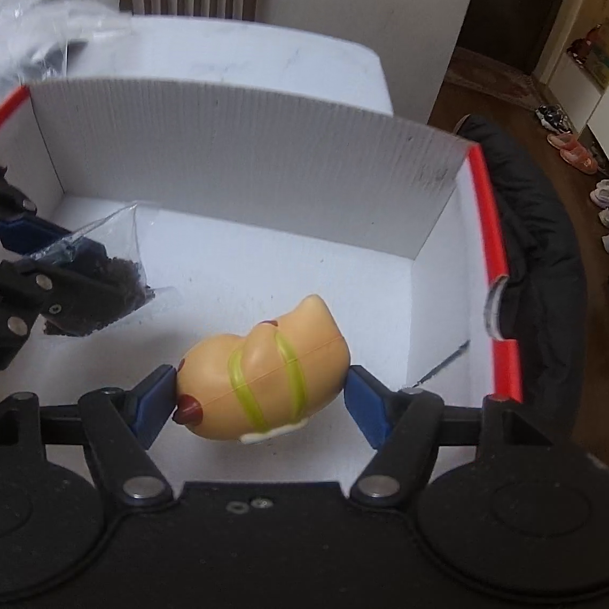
[request] Is the tan toy more than 0.94 inches in width? True or false?
[reply] true
[request] What depth does the camera see the white box at? Tell me briefly.
[reply] I'd say 8.9 inches.
[request] Measure longest side of the tan toy. Tell me briefly.
[reply] Roughly 2.6 inches at its longest.
